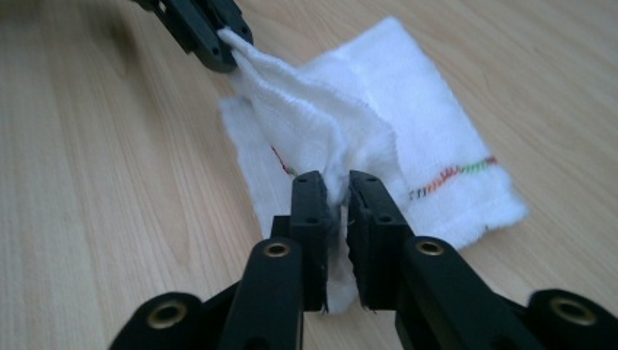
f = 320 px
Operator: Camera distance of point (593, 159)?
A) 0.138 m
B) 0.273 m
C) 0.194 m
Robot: C
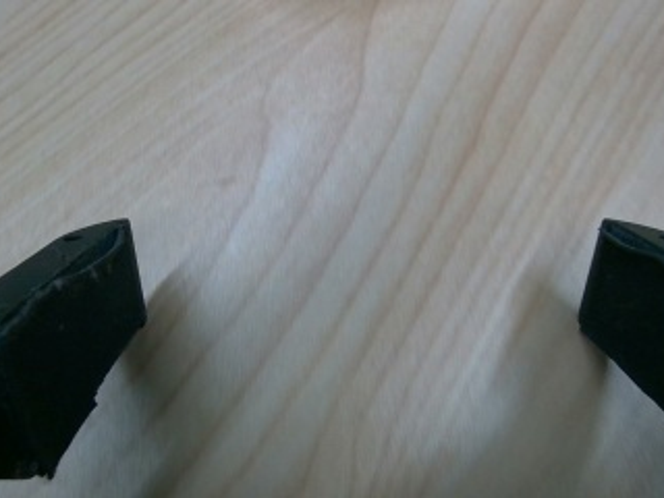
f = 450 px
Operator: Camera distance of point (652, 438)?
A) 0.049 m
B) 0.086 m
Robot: B
